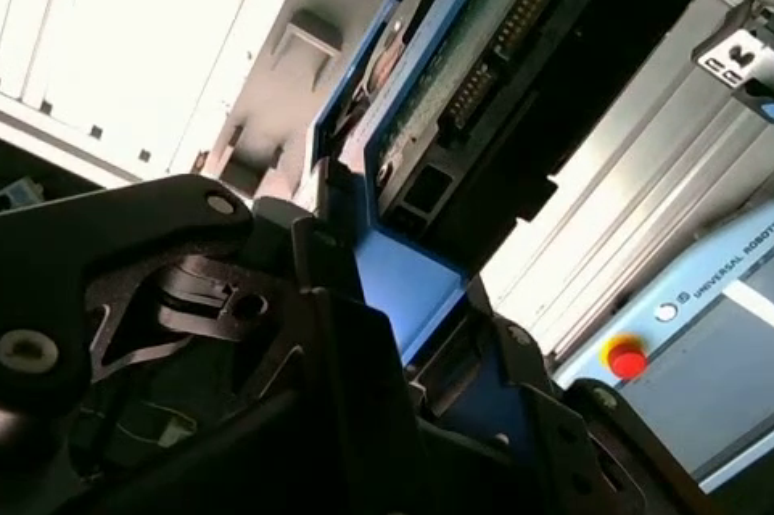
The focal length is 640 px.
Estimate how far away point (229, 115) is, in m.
0.473
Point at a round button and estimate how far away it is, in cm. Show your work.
Location: (625, 358)
Edge pixels: (614, 373), (642, 346)
Apparent size = sqrt((642 - 614)^2 + (373 - 346)^2) = 39 px
Real size ≈ 3.2 cm
Depth = focal length * real size / apparent size = 640 * 3.2 / 39 = 52.5 cm
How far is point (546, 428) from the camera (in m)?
0.097
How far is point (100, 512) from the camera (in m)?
0.062
